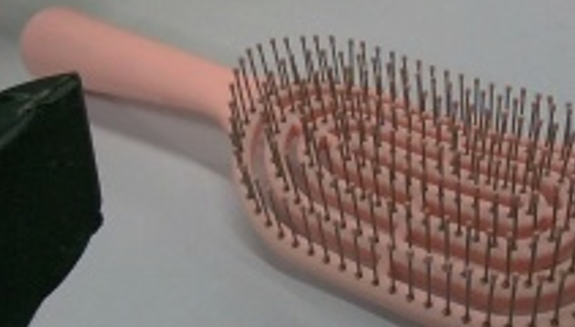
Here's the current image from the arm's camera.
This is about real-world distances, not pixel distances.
From the spot at (385, 238), how far is the spot at (489, 222)?
Answer: 3 cm
From the spot at (377, 151), how far is the spot at (88, 102)?
(1) 6 cm (2) 13 cm
Answer: (2)
From the spot at (543, 162), how far is the spot at (342, 306)?
(1) 4 cm (2) 7 cm
Answer: (2)
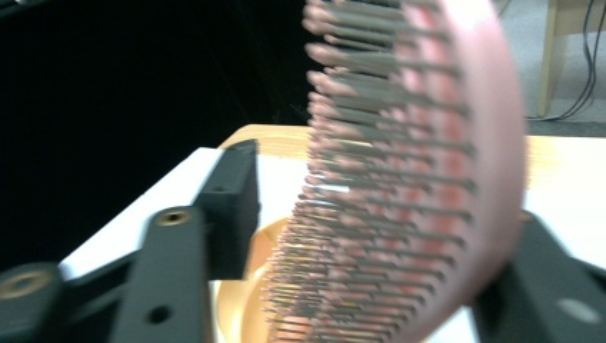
From the spot at (135, 189), how far is the spot at (257, 45)?
(1) 73 cm (2) 120 cm
Answer: (1)
From the spot at (559, 92), how far is the spot at (213, 140)?
(1) 266 cm (2) 155 cm
Answer: (2)
From the spot at (586, 105), how far is the spot at (162, 149)?
(1) 341 cm (2) 683 cm (3) 170 cm (4) 1367 cm
Answer: (3)
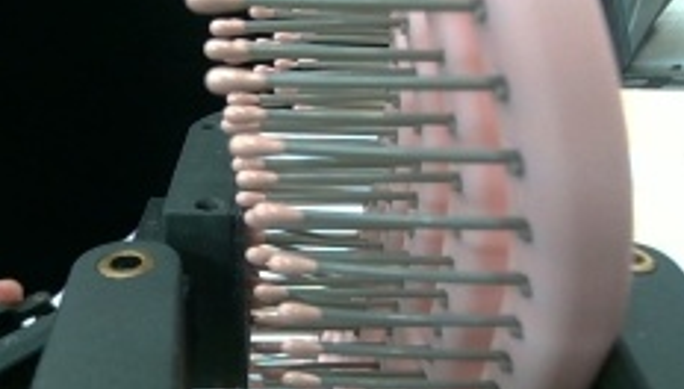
From the spot at (81, 322), how far is the spot at (60, 145)?
(1) 84 cm (2) 118 cm
Answer: (2)
From the spot at (172, 293), how far is the spot at (160, 98)?
(1) 124 cm (2) 246 cm
Answer: (1)
From the spot at (4, 172), how far is the spot at (352, 387)?
(1) 183 cm (2) 453 cm (3) 117 cm (4) 288 cm
Answer: (3)
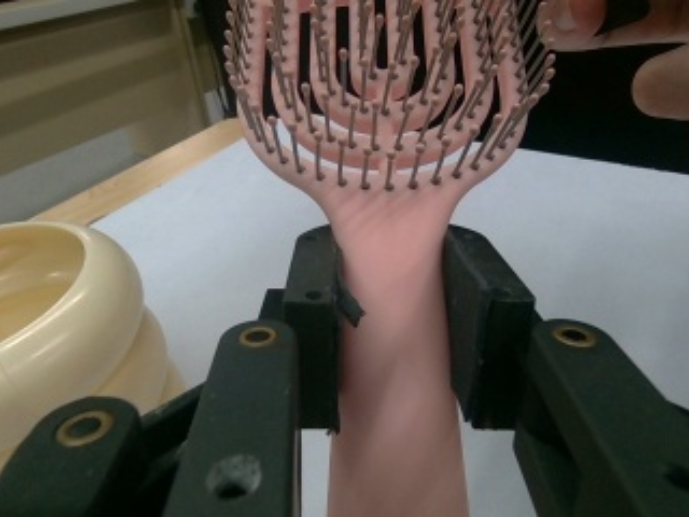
From the spot at (614, 179), how far is the spot at (91, 22)?
(1) 88 cm (2) 154 cm (3) 29 cm (4) 50 cm
Answer: (2)
From the spot at (24, 324), how far is the spot at (52, 470)?
(1) 12 cm (2) 27 cm (3) 18 cm (4) 8 cm
Answer: (3)
From the spot at (567, 296), how far is the spot at (222, 250)?
(1) 48 cm (2) 22 cm (3) 10 cm
Answer: (2)
